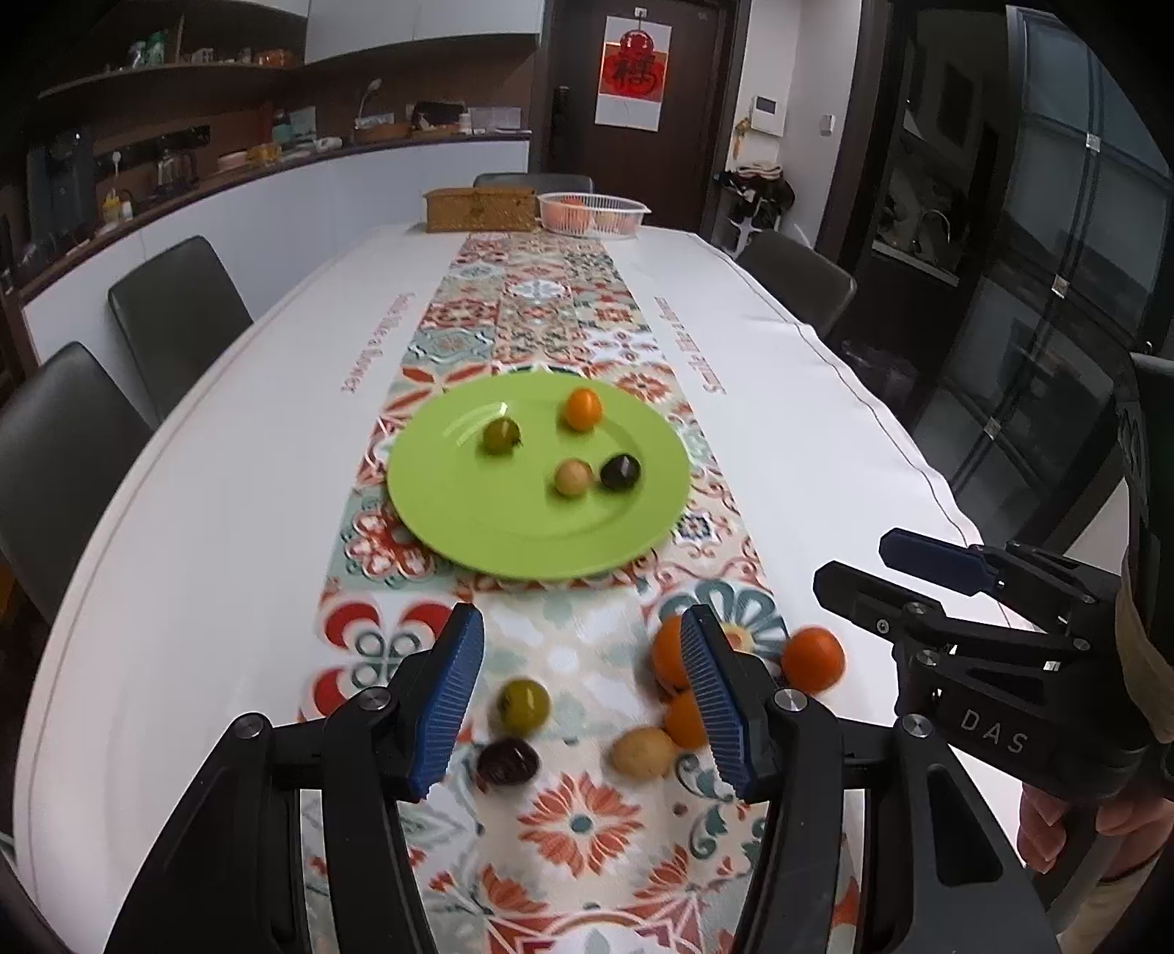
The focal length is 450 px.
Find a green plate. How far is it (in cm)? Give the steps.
Location: (495, 514)
Endpoints: (387, 475), (689, 475)
Apparent size = 689 - 387 = 302 px
Real size ≈ 21.4 cm
Depth = focal length × real size / apparent size = 450 × 21.4 / 302 = 31.9 cm
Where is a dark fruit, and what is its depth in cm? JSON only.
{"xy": [507, 759], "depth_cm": 17.3}
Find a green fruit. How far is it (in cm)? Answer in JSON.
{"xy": [523, 704], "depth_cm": 19.3}
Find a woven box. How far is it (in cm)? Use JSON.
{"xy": [491, 207], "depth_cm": 84.8}
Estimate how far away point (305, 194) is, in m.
1.200
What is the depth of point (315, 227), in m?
1.339
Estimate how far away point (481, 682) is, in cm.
22.1
